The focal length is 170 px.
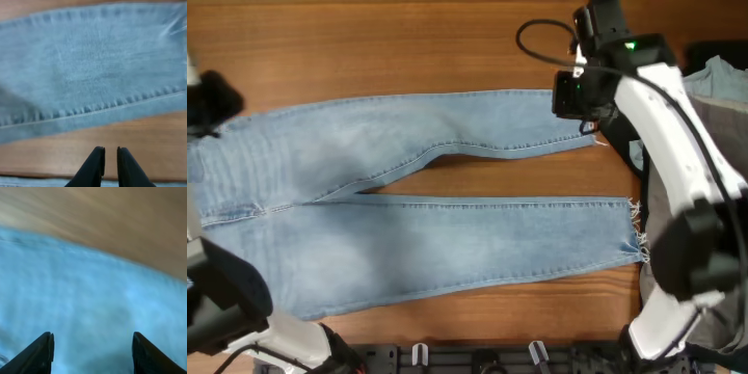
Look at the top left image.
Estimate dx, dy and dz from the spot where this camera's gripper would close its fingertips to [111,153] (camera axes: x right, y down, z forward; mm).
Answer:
(17, 51, 147)

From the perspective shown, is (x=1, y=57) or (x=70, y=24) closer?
(x=70, y=24)

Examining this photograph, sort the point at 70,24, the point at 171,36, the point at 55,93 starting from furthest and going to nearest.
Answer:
the point at 55,93, the point at 70,24, the point at 171,36

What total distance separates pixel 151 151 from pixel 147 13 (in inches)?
7.13

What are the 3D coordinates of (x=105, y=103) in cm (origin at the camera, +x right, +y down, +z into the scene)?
(1.6, 1.4, 22.9)

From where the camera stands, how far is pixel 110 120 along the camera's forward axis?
232 mm

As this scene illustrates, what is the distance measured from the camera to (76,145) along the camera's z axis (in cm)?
25.2

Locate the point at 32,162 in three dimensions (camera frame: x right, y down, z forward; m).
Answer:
(-0.095, 0.109, 0.276)

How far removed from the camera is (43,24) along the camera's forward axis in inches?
8.98

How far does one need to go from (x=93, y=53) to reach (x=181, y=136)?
0.524 ft

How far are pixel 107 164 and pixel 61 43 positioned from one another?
18.3 centimetres

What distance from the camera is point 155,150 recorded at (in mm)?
225

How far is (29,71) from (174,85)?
0.644ft

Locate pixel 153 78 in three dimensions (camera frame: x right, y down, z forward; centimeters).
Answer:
(7.6, -2.0, 20.8)

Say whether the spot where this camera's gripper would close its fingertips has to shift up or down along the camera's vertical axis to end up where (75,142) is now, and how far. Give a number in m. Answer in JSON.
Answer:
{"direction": "down", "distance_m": 0.037}

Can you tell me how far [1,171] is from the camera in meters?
0.295

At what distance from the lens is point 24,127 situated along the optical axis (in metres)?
0.267

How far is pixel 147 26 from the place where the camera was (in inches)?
7.79

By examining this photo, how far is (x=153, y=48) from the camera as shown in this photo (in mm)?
201

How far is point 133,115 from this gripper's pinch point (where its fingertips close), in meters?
0.136

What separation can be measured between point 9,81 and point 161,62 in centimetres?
21.3

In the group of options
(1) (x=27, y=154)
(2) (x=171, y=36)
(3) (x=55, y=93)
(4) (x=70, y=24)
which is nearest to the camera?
(2) (x=171, y=36)

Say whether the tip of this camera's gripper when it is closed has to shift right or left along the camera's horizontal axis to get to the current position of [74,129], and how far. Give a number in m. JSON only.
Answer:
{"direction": "left", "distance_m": 0.036}

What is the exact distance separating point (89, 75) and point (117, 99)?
50 mm

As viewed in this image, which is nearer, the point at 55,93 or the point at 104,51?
the point at 104,51

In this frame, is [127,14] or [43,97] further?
[43,97]

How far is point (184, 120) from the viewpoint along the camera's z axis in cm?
20.8
